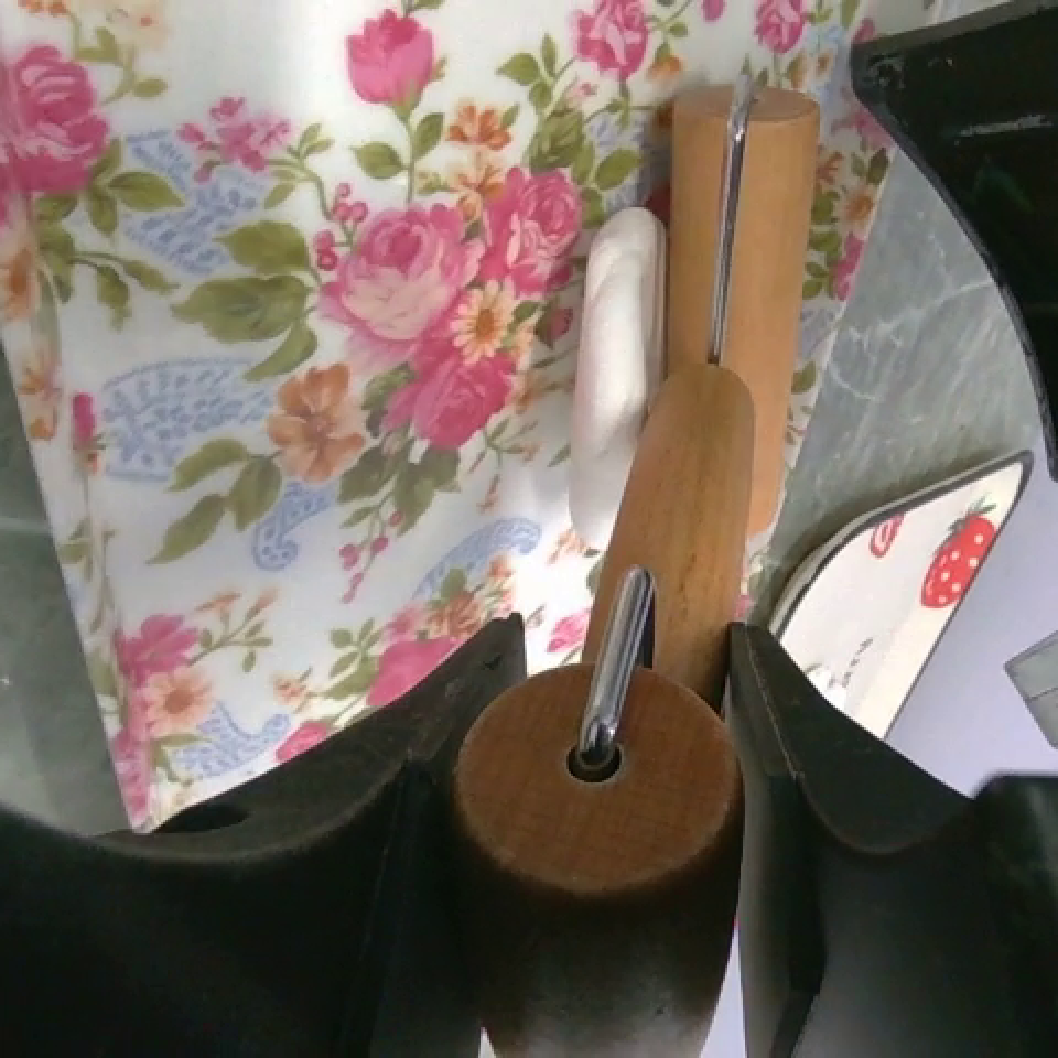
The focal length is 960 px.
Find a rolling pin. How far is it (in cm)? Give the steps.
Location: (763, 287)
Edge pixels: (668, 307), (798, 313)
Size in pixels = √((798 − 668)² + (313 − 307)²) = 130 px
True size ≈ 2.9 cm
Distance = focal length × true size ÷ size in pixels = 960 × 2.9 ÷ 130 = 21.4 cm
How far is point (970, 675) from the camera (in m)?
0.681
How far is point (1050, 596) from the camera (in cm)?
63.3
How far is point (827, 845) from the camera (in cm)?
6.1
